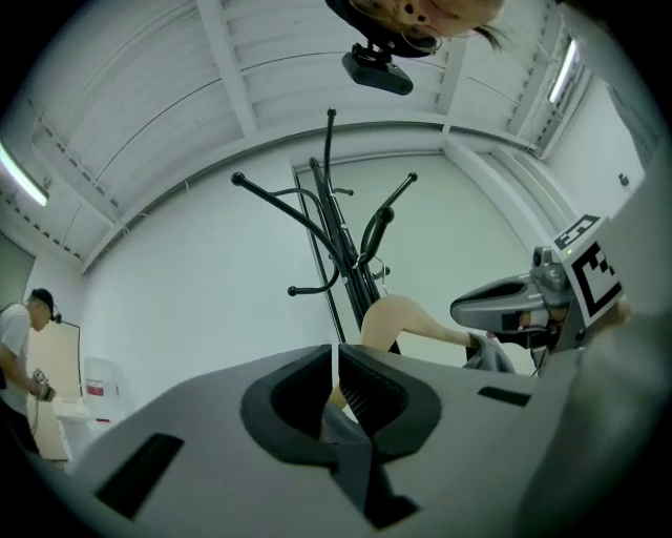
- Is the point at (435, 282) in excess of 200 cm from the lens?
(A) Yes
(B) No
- B
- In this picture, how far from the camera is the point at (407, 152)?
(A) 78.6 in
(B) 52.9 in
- B
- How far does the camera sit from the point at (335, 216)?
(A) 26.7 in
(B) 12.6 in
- B
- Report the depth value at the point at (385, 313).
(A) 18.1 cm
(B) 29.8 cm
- A
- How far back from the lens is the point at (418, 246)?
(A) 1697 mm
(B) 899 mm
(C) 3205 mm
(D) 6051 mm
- B
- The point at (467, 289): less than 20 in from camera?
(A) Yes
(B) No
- B
